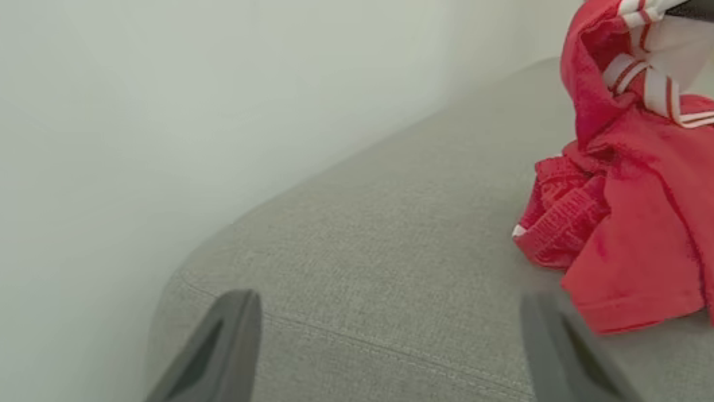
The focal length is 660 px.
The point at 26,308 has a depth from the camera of 20.6 inches.
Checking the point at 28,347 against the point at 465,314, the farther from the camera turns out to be the point at 28,347.
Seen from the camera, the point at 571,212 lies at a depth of 14.8 inches.
